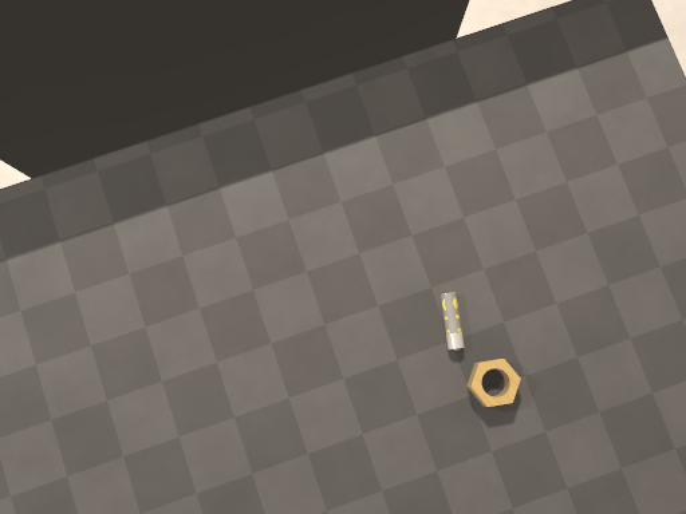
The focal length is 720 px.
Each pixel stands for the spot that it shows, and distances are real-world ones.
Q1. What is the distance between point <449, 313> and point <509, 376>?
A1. 7.5 centimeters.

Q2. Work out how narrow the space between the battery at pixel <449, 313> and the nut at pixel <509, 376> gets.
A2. 1.7 centimeters.

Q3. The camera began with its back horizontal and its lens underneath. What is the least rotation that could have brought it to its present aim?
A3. 9°.

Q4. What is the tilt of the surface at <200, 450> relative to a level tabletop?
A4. 0°.

